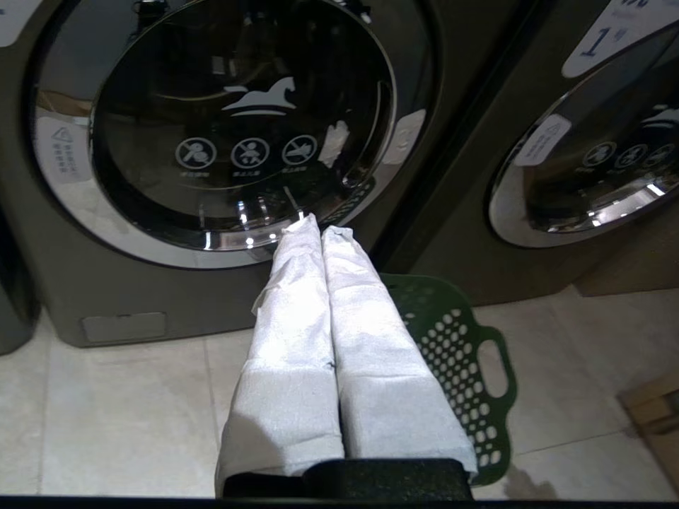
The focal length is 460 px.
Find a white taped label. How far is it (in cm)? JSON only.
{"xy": [552, 129], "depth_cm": 70.0}
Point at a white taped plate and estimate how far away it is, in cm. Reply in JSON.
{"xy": [61, 138], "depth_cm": 53.4}
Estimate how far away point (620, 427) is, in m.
1.14
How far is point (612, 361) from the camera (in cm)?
124.3
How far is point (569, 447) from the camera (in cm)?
109.3
